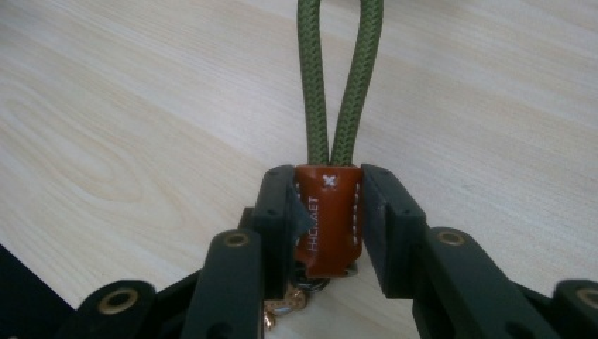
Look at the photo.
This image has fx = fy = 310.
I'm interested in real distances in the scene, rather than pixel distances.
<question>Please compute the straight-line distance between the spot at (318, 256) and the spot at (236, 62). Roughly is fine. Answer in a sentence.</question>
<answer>Measured point to point, the spot at (318, 256) and the spot at (236, 62) are 13 centimeters apart.</answer>
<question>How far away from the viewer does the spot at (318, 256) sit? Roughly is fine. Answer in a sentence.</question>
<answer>Relative to the camera, the spot at (318, 256) sits at a depth of 9 centimeters.</answer>
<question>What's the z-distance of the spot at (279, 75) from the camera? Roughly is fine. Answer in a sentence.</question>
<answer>The estimated depth of the spot at (279, 75) from the camera is 17 centimeters.</answer>
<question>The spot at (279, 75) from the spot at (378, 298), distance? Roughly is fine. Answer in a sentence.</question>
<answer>The estimated distance from the spot at (378, 298) to the spot at (279, 75) is 12 centimeters.</answer>
